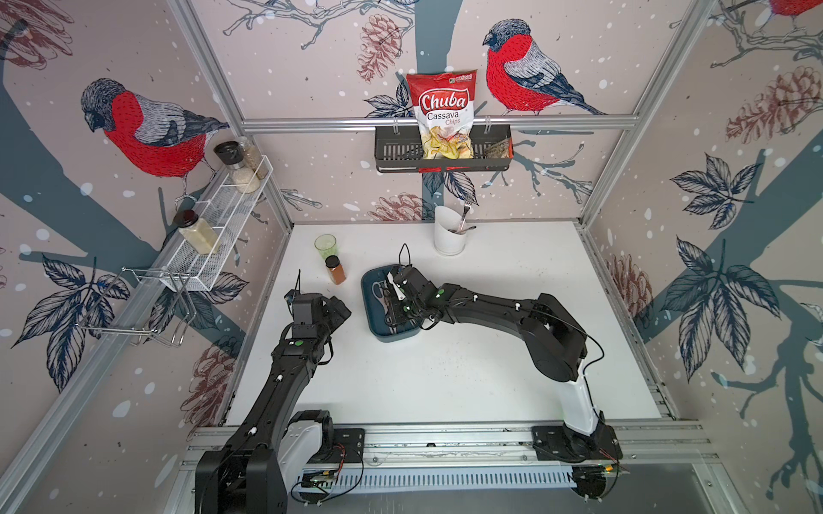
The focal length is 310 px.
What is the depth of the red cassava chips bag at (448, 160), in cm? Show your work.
Physical size ≈ 14.6 cm
Endpoints: (423, 160), (473, 159)
Size in the image = sqrt((473 - 423)^2 + (160 - 159)^2) = 50 px
Distance from the camera = focal length * physical size / size in the image = 310 * 14.6 / 50 = 90.5 cm
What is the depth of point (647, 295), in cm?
94.6
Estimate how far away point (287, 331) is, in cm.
65.2
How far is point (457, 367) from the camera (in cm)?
87.0
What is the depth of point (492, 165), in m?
0.922
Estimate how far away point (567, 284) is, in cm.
104.7
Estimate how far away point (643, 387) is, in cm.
83.7
